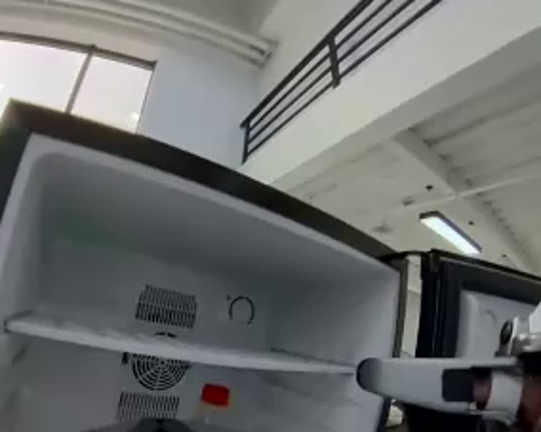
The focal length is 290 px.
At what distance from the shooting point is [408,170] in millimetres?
2525

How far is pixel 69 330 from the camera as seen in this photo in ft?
0.507

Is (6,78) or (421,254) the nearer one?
(421,254)

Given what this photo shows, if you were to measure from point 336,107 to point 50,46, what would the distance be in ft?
12.626

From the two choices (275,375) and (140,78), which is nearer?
(275,375)

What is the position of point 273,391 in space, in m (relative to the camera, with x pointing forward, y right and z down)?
(0.393, 0.020, 0.257)

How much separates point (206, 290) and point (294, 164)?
212.9 cm

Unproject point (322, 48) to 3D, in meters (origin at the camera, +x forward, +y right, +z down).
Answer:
(2.804, 0.572, -1.587)

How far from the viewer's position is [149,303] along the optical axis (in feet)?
1.125

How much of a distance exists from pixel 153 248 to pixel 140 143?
0.175m

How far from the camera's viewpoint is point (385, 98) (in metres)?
1.801

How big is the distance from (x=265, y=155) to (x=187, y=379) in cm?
271.9

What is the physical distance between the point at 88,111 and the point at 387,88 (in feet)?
10.588

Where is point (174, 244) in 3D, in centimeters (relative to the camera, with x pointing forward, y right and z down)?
(29.5, -10.1, 2.9)

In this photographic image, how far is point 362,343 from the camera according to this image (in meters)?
0.329

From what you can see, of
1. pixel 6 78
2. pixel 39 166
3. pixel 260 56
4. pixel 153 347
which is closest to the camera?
pixel 39 166

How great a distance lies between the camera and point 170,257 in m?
0.350

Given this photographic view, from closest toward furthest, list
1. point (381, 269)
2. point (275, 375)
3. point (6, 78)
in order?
point (381, 269), point (275, 375), point (6, 78)

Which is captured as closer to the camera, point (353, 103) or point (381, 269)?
point (381, 269)

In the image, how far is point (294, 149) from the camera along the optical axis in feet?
8.268

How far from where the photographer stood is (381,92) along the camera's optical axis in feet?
6.038

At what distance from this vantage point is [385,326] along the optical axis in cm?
32.1

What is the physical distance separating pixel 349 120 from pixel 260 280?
1835mm
